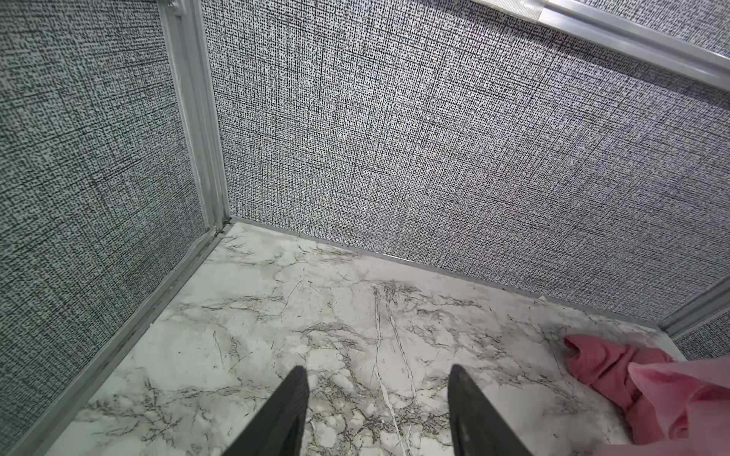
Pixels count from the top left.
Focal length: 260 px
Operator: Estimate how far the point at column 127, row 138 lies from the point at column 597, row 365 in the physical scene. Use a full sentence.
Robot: The vector from the point at column 597, row 365 to the point at column 127, row 138 has a length of 0.835 m.
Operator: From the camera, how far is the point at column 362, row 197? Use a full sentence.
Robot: The depth of the point at column 362, row 197 is 0.565 m.
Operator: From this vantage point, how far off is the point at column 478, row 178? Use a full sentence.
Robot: Relative to the camera, the point at column 478, row 178 sits at a depth of 0.518 m.
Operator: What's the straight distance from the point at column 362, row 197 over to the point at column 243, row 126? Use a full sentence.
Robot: In the real scene, the point at column 362, row 197 and the point at column 243, row 126 are separated by 0.265 m, point to point.
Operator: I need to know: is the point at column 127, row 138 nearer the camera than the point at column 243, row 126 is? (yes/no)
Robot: yes
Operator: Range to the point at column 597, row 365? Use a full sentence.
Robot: The point at column 597, row 365 sits 0.461 m from the camera.
